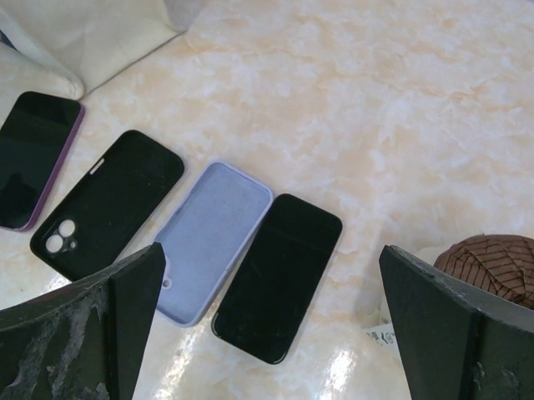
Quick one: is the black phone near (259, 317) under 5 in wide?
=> Yes.
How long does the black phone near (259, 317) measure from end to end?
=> 5.8 in.
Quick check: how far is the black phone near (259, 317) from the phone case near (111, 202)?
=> 7.1 in.
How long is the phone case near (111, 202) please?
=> 6.0 in.
